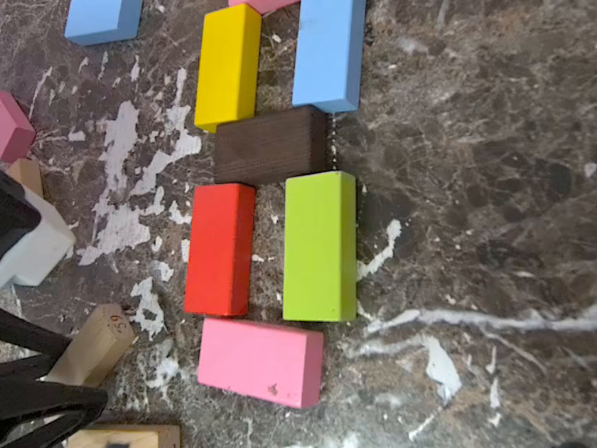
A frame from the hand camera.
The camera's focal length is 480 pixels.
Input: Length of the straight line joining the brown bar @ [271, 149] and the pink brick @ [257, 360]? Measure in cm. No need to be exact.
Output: 9
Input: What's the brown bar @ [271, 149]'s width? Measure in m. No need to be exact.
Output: 0.03
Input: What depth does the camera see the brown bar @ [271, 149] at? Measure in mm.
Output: 230
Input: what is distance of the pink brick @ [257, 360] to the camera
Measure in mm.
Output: 215
